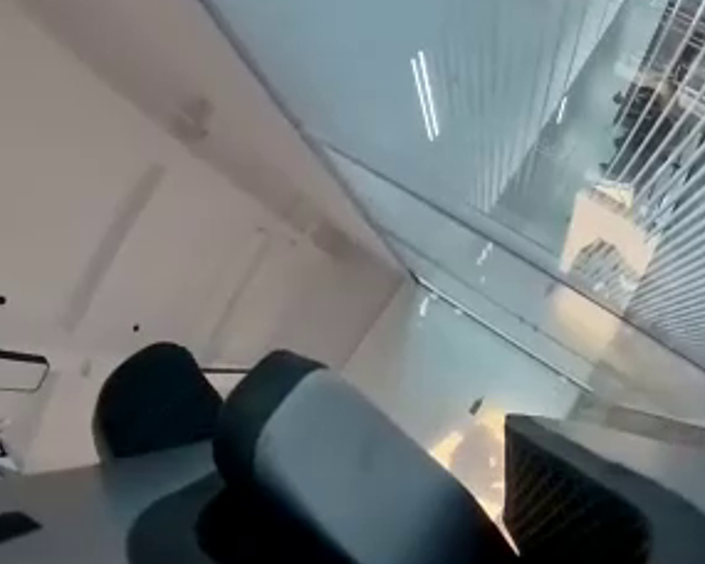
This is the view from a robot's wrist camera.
Prompt: What distance is point (701, 209) from the camera at? [cm]
Response: ~37.2 centimeters

Prompt: Please compute the straight-line distance between point (409, 320) and point (562, 154). [cm]
Response: ~386.7 centimeters

Prompt: What's the distance from my viewpoint to point (498, 164)? [cm]
Response: ~64.9 centimeters

Prompt: How far off is point (342, 152) from whoever took this picture? [cm]
Response: ~118.4 centimeters

Prompt: Guess how far point (476, 466) is from the lens. [cm]
Response: ~392.1 centimeters

Prompt: Is point (562, 154) less than 90 centimeters out from the lens?
Response: yes

